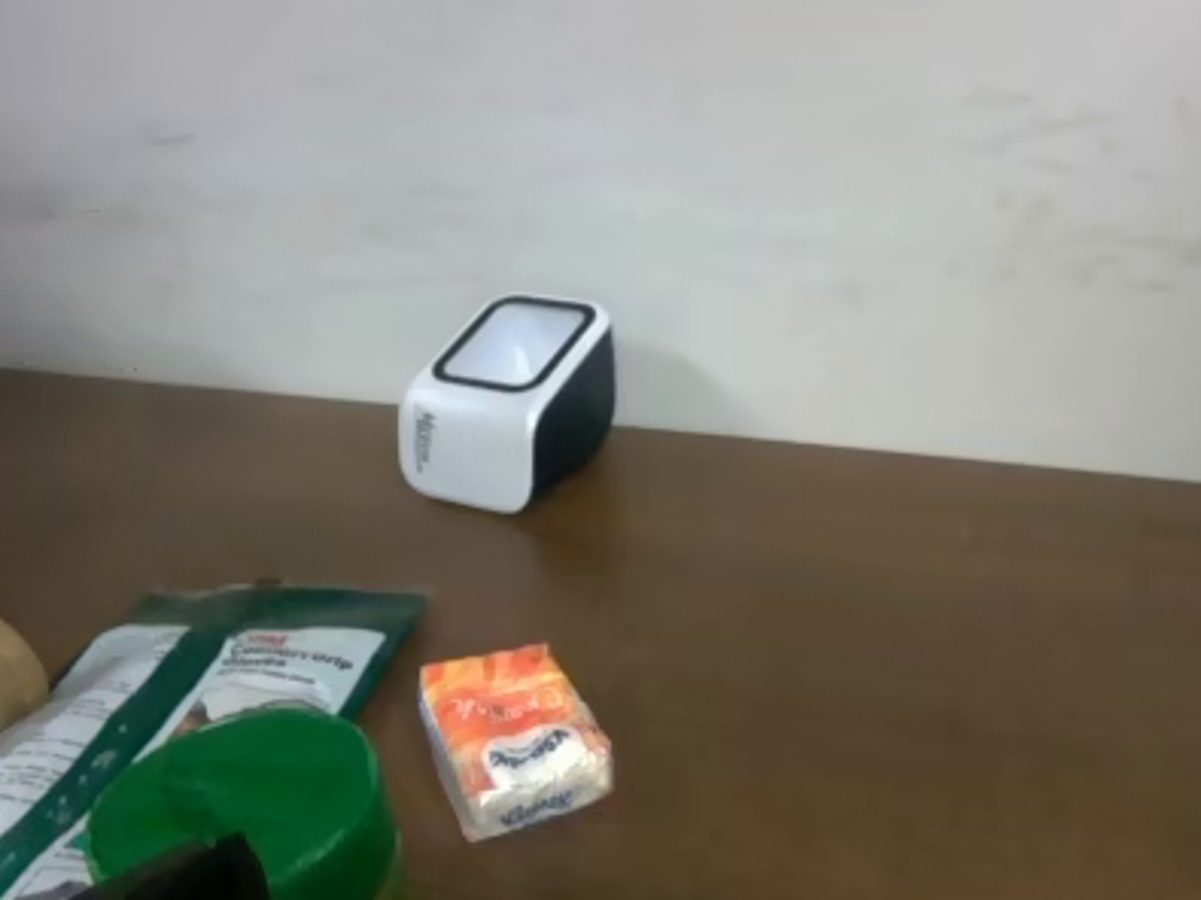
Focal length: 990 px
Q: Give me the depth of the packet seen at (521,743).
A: That's 34 centimetres.
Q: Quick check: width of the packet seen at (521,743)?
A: I'd estimate 5 centimetres.
